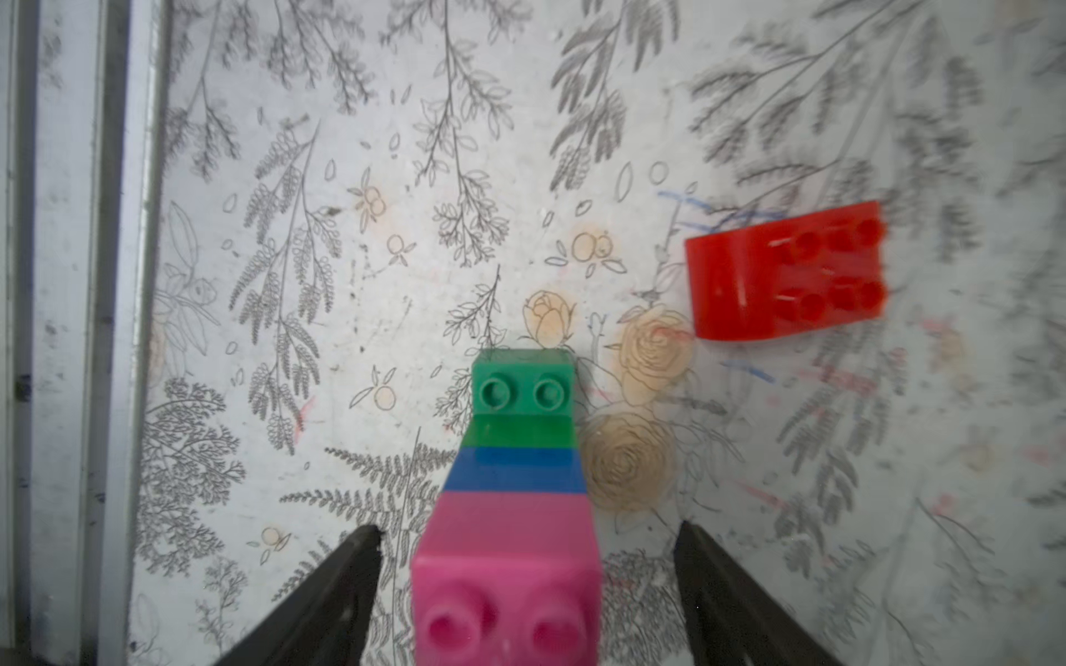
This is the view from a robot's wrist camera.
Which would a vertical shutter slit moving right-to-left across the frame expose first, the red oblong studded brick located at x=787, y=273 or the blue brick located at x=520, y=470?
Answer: the red oblong studded brick
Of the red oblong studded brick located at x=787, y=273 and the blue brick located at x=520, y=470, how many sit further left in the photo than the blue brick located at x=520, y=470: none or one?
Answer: none
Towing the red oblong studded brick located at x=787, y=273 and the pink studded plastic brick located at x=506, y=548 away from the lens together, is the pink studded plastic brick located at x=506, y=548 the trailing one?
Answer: yes
